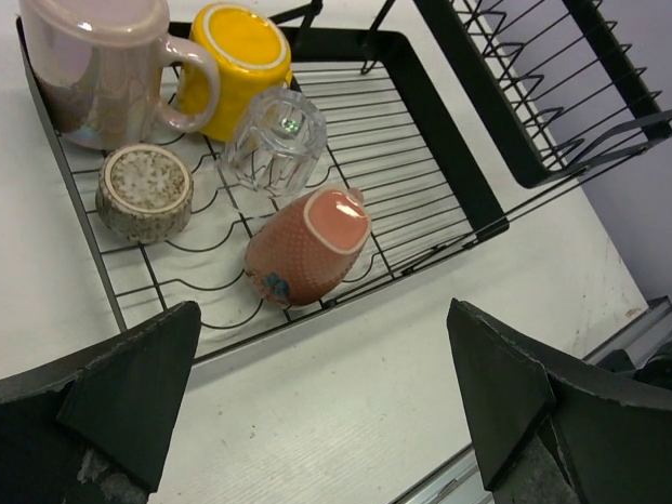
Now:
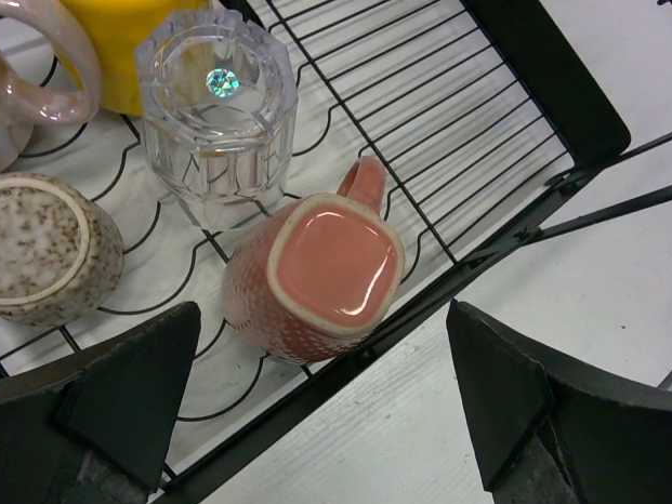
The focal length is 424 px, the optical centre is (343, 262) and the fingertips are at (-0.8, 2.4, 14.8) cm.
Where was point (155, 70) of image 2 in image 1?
[259, 109]
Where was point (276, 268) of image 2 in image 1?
[308, 212]
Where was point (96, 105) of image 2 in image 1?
[202, 125]
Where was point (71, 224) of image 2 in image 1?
[179, 179]
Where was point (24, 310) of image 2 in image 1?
[144, 217]
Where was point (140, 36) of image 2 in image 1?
[246, 93]
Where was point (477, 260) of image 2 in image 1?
[407, 270]
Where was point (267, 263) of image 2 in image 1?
[304, 209]
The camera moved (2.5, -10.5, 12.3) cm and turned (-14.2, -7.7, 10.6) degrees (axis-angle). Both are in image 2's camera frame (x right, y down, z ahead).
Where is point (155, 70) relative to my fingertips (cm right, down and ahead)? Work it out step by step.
In image 1: (259, 109)
Lens distortion: small
Corrected for the turn = (259, 109) rotated by (14.2, 7.7, -10.6) degrees = (270, -3)
Shift in x = 270 − 155 = 115 px
Pixels from centre = 270 − 343 = -73 px
Depth = (focal length × move right − pixels from centre × move ahead) / shift = (424 × 2.5 − (-73) × 12.3) / 115 = (1060 − (-897.9)) / 115 = 1957.9 / 115 = 17.0 cm
Right of the camera = (x − centre x) × depth / focal length = (155 − 343) × 17.0 / 424 = -7.5 cm
Down from the camera = (y − centre y) × depth / focal length = (70 − 262) × 17.0 / 424 = -7.7 cm
Offset = (right, down, depth) − fingertips = (-7.5, -7.7, 17.0) − (-0.8, 2.4, 14.8) = (-6.7, -10.1, 2.2) cm
Between the fingers? no
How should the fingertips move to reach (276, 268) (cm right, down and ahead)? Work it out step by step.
In image 1: (308, 212)
Lens distortion: small
Corrected for the turn = (308, 212) rotated by (14.2, 7.7, -10.6) degrees = (345, 103)
Shift in y = 103 − 268 = -165 px
Pixels from centre = 103 − 262 = -159 px
Depth = (focal length × move down − pixels from centre × move ahead) / shift = (424 × (-10.5) − (-159) × 12.3) / (-165) = (-4452 − (-1955.7)) / (-165) = -2496.3 / (-165) = 15.1 cm
Right of the camera = (x − centre x) × depth / focal length = (276 − 343) × 15.1 / 424 = -2.4 cm
Down from the camera = (y − centre y) × depth / focal length = (268 − 262) × 15.1 / 424 = 0.2 cm
Offset = (right, down, depth) − fingertips = (-2.4, 0.2, 15.1) − (-0.8, 2.4, 14.8) = (-1.6, -2.2, 0.3) cm
Between the fingers? no
